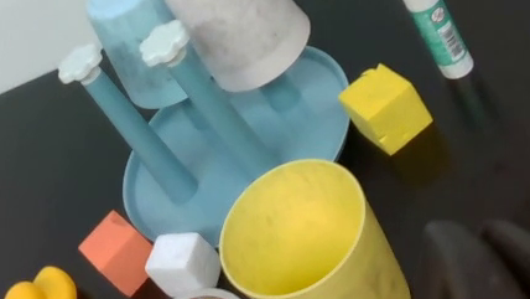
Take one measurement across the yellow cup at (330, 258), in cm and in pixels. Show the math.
Physical size ≈ 6.4 cm
Edge pixels: (252, 298), (383, 232)
Apparent size = √((383 − 252)² + (298 − 232)²) = 147 px
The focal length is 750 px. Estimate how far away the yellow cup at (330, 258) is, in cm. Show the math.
Depth = focal length × physical size / apparent size = 750 × 6.4 / 147 = 32.7 cm
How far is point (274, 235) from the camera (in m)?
0.358
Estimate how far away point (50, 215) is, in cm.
56.0
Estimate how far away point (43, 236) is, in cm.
54.6
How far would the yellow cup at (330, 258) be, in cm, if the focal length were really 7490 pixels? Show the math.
Depth = focal length × physical size / apparent size = 7490 × 6.4 / 147 = 326.1 cm
